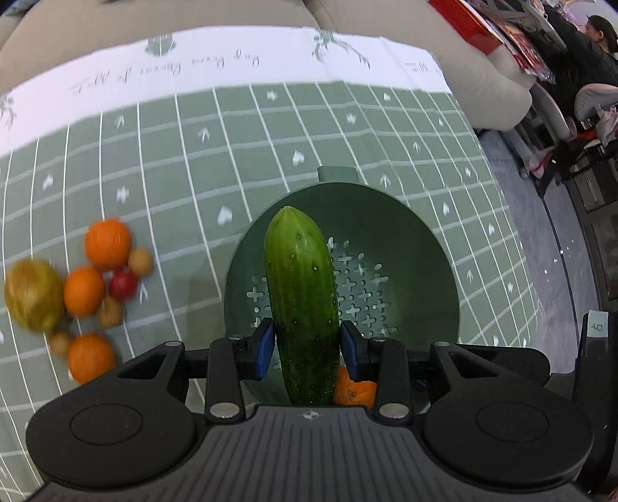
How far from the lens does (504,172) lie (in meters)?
1.173

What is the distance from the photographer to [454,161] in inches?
15.68

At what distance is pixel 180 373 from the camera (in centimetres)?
8.3

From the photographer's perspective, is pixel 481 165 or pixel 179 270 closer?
pixel 179 270

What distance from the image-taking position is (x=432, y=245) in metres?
0.240

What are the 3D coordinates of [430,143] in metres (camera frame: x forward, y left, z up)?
(0.391, -0.185, 0.177)

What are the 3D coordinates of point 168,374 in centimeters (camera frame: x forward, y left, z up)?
(7.3, 4.2, -3.4)

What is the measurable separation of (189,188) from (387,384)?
25.3 centimetres

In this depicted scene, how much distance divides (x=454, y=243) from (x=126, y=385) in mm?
384

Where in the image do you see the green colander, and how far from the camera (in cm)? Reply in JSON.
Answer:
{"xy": [418, 247], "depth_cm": 24.9}

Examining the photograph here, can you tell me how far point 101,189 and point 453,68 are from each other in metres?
0.821

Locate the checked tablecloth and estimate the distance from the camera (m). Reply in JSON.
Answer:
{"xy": [231, 154], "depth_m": 0.281}

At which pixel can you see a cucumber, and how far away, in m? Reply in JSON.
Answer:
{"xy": [301, 301], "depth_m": 0.124}

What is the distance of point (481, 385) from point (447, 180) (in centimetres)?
38.3

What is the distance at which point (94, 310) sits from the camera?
183mm

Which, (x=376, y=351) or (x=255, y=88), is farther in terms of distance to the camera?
(x=255, y=88)

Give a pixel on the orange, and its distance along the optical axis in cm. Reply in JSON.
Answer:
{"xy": [353, 389], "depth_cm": 19.6}

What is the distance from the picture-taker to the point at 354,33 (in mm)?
431

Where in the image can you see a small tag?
(597, 328)

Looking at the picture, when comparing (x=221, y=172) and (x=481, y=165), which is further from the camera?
(x=481, y=165)

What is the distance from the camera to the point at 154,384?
65 mm

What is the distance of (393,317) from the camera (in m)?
0.271
